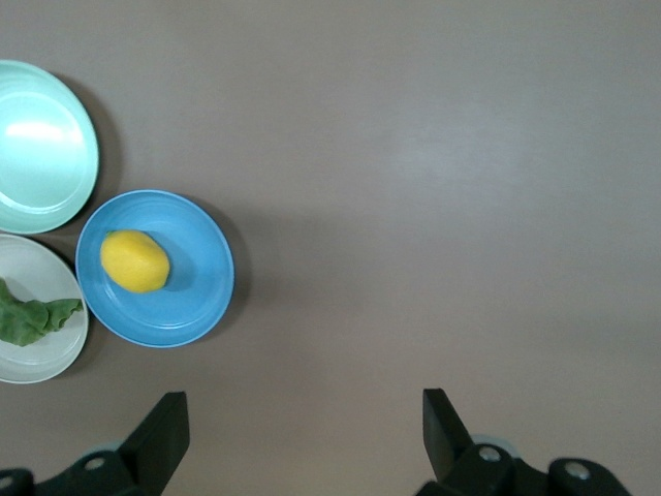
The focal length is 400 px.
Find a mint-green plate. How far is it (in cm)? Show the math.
Pixel: (49, 147)
Endpoints: (49, 73), (49, 229)
Size in pixels = 229 - 73 = 156 px
Actual size ≈ 17.8 cm
Depth = focal length · actual size / size in pixels = 400 · 17.8 / 156 = 45.6 cm
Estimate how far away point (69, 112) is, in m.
0.46
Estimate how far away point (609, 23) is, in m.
0.43
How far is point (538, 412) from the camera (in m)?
0.51
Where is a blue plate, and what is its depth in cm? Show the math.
Pixel: (168, 317)
Endpoints: (76, 268), (233, 268)
Size in pixels = 233 - 76 = 157 px
Actual size ≈ 19.0 cm
Depth = focal length · actual size / size in pixels = 400 · 19.0 / 157 = 48.4 cm
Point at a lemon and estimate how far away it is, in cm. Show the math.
Pixel: (134, 260)
Endpoints: (107, 234), (160, 287)
Size in pixels = √((160 - 107)² + (287 - 234)²) = 75 px
Actual size ≈ 8.4 cm
Depth = focal length · actual size / size in pixels = 400 · 8.4 / 75 = 44.8 cm
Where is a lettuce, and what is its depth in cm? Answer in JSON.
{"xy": [26, 320], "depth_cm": 50.0}
